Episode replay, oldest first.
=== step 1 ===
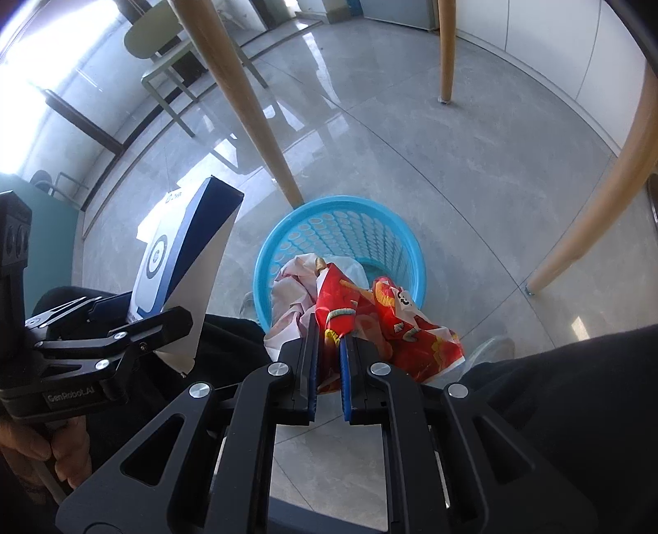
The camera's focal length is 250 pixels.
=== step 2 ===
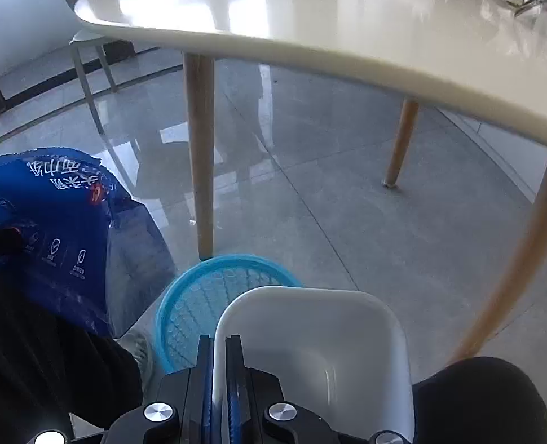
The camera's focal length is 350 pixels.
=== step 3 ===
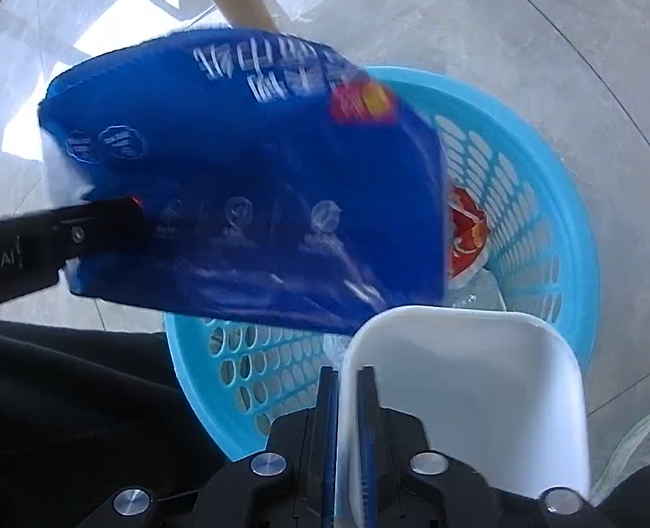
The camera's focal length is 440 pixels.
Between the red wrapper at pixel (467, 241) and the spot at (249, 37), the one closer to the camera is the spot at (249, 37).
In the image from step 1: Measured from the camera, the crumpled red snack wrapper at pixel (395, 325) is 0.121 m away.
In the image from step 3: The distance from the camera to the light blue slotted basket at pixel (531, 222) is 0.260 m.
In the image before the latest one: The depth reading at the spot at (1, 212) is 0.177 m.
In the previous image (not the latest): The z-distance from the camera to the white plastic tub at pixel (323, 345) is 0.143 m.
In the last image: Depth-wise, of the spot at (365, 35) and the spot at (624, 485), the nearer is the spot at (624, 485).
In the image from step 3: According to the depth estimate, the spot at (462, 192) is 0.354 m from the camera.
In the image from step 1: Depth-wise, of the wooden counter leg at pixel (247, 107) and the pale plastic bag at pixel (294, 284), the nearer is the pale plastic bag.
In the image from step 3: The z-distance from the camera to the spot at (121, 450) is 0.311 m.
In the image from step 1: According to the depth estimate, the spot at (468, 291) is 0.522 m from the camera.
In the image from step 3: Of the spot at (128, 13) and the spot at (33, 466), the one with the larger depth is the spot at (128, 13).
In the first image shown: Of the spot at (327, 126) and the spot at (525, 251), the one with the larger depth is the spot at (327, 126).
